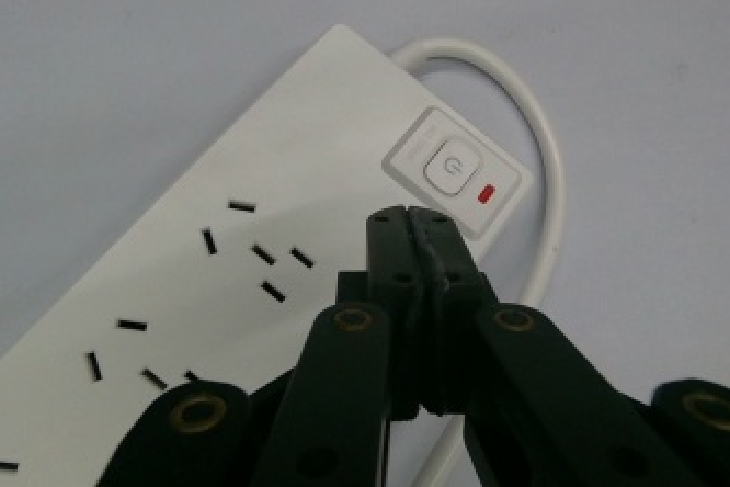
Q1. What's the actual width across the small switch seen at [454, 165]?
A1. 0.5 in

